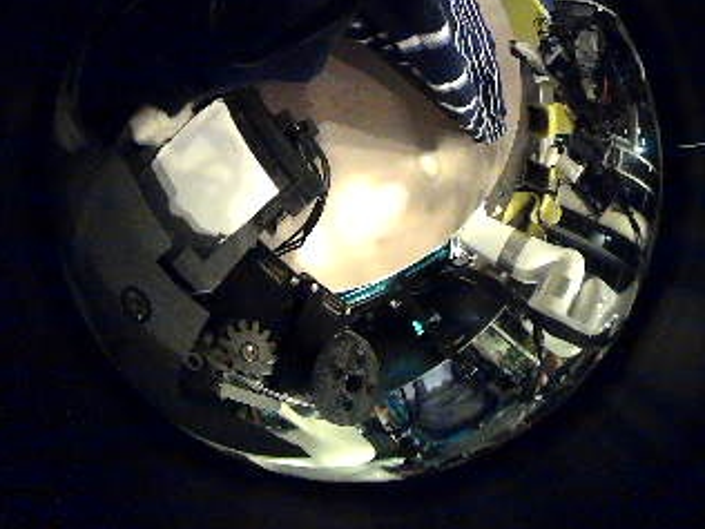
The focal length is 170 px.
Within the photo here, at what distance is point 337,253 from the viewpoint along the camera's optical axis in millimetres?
206

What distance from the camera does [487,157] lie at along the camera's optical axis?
0.651 ft

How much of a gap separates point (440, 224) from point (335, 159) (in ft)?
0.633

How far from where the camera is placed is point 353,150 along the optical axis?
130mm

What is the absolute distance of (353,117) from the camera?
0.355ft

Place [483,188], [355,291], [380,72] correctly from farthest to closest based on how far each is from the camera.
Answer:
[355,291] > [483,188] > [380,72]

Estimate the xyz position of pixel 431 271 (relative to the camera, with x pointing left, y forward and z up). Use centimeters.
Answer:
(-20.0, 43.7, -3.0)

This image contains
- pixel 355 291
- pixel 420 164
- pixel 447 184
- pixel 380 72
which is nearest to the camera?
pixel 380 72

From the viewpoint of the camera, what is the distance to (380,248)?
0.225 metres

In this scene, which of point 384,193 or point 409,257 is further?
point 409,257

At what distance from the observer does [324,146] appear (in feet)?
0.394

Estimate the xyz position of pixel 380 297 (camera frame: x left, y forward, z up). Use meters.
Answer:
(-0.062, 0.414, -0.079)

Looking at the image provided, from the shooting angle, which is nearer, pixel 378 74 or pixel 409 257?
pixel 378 74

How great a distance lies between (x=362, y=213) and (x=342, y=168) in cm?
5.6

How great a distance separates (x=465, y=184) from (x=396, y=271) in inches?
6.82

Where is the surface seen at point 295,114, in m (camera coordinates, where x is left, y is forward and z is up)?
(0.050, 0.094, 0.114)

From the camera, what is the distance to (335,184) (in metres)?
0.148

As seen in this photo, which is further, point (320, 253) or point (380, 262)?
point (380, 262)

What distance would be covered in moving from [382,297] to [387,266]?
0.179m

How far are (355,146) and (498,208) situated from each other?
98.88 inches

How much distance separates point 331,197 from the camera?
0.156m

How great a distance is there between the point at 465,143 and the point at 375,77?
6.48 inches

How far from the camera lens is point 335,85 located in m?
0.084
